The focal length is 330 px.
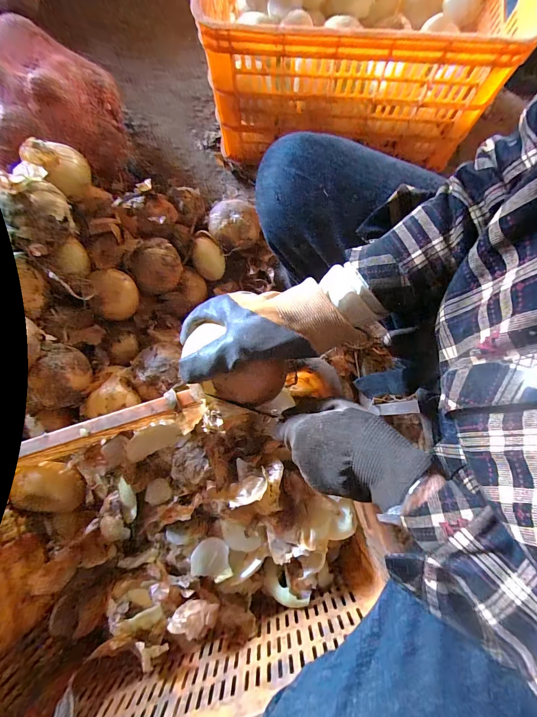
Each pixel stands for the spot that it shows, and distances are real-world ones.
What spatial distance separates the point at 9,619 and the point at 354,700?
1.390 feet

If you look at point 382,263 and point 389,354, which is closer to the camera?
point 382,263

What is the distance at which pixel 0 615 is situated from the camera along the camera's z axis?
41.1 cm

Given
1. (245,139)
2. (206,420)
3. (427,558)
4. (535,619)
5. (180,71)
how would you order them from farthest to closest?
(180,71), (245,139), (206,420), (427,558), (535,619)

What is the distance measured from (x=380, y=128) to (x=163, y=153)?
0.457 metres

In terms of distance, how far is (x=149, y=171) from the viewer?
71.5 centimetres

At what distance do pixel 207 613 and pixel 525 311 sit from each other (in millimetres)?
477

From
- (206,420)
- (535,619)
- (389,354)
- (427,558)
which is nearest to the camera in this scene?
(535,619)

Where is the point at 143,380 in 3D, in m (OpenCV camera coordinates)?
(-0.198, 0.034, 0.527)

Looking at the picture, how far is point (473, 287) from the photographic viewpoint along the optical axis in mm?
220

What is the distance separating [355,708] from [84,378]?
1.613 feet

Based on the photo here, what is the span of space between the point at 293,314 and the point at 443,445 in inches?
6.82

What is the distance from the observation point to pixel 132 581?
460 mm

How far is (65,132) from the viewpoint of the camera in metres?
0.594

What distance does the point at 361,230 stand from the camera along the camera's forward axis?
0.303 metres

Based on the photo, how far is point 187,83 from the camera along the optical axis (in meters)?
0.790

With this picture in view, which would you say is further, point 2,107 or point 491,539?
point 2,107

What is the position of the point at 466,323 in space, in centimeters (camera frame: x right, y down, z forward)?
(13.7, -2.4, 23.0)

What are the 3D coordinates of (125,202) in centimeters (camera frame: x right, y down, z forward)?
(-25.0, -27.2, 58.2)

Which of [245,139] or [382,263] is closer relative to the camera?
[382,263]

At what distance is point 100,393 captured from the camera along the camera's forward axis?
1.638ft

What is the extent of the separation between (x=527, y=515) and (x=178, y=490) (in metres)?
0.414

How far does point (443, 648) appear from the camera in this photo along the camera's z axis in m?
0.268
